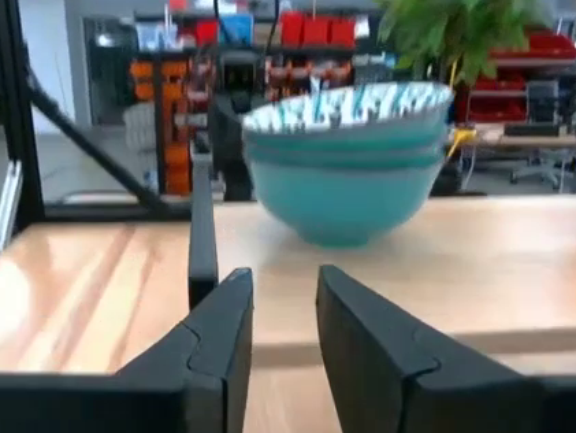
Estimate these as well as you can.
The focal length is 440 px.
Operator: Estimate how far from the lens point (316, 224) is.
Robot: 0.25 m.
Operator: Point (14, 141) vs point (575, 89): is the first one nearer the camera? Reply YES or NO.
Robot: YES.
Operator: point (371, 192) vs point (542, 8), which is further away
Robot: Point (542, 8).
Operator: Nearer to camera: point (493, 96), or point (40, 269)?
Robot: Point (40, 269).
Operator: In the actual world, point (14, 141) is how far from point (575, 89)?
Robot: 4.29 m.
